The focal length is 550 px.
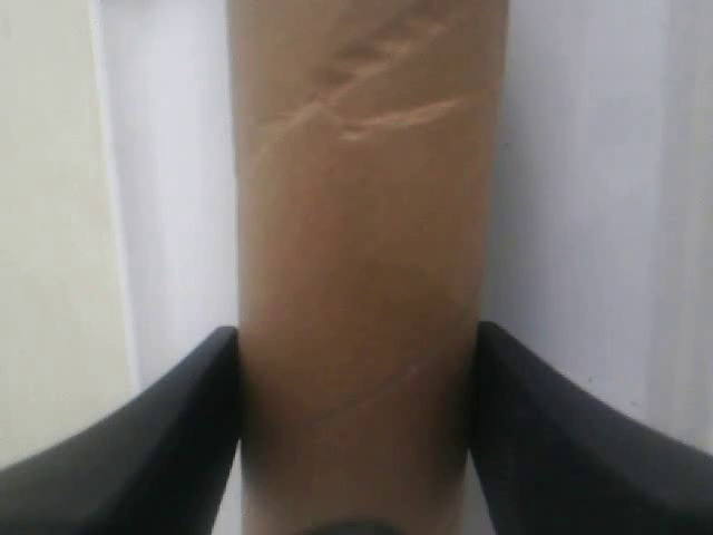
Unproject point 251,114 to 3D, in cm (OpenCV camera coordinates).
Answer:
(-1.6, -2.0, 8.5)

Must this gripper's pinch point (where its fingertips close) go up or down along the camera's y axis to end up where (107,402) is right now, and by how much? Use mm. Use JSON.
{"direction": "down", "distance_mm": 41}

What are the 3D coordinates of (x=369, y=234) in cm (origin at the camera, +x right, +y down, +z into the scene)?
(0.2, -0.1, 8.4)

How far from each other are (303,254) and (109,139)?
0.162m

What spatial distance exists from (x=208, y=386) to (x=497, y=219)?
0.256 ft

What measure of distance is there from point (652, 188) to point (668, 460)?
63 mm

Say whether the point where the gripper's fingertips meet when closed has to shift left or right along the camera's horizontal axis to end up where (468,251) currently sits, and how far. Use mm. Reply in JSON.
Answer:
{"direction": "right", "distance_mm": 18}

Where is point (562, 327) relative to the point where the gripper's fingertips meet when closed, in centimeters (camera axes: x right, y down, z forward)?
(4.6, -1.2, 0.7)

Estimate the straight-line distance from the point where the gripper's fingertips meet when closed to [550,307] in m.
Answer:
0.048

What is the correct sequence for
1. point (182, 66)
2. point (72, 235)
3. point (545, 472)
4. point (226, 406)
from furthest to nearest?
1. point (72, 235)
2. point (182, 66)
3. point (226, 406)
4. point (545, 472)

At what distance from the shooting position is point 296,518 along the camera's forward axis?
0.333 feet

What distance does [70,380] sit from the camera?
26.7cm

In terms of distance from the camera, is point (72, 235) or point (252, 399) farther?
point (72, 235)

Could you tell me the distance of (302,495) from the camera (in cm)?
9.9

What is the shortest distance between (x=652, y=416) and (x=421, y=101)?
8.9cm

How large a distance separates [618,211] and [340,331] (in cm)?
6.7

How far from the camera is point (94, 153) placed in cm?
22.3

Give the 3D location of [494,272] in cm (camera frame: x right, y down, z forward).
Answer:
(3.4, 0.7, 13.5)

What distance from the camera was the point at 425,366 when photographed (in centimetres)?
9.3

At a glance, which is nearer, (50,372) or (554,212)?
(554,212)

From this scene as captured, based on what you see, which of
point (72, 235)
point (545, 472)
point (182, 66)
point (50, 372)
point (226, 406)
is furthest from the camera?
point (50, 372)

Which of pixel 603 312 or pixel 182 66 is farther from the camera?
pixel 182 66

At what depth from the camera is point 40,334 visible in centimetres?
27.7

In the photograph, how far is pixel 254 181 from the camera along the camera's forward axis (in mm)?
88

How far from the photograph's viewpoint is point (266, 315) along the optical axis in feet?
0.306

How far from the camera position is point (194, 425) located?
0.262ft

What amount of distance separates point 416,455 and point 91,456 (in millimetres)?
54
